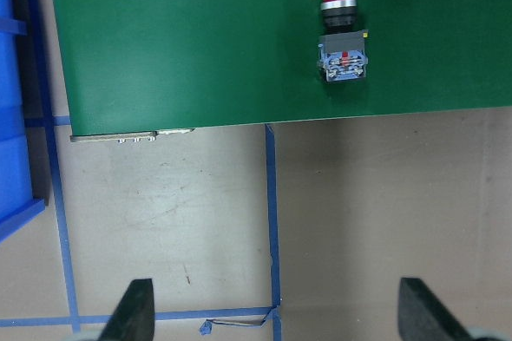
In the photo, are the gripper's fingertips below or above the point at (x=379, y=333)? above
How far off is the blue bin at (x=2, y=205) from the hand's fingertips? 331 millimetres
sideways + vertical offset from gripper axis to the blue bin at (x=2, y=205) 247 millimetres to the left / 26 millimetres down
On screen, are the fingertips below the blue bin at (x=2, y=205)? yes
